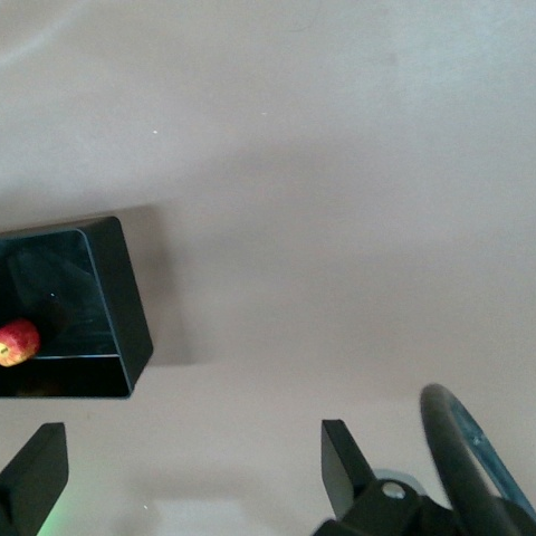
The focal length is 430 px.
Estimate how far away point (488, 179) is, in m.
0.47
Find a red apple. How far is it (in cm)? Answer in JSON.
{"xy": [15, 343], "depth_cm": 67.4}
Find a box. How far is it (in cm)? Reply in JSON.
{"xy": [65, 278], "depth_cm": 66.6}
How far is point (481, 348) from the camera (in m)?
0.54
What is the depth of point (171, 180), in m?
0.57
